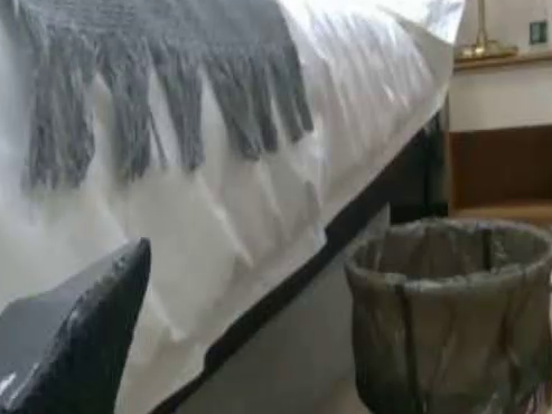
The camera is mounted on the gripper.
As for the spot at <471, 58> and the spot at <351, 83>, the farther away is the spot at <471, 58>.
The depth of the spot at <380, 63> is 1115 millimeters.
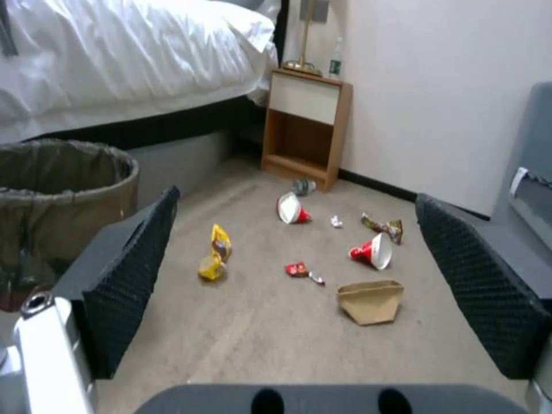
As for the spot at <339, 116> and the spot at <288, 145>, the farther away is the spot at <288, 145>.
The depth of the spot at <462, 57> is 1333 millimeters.
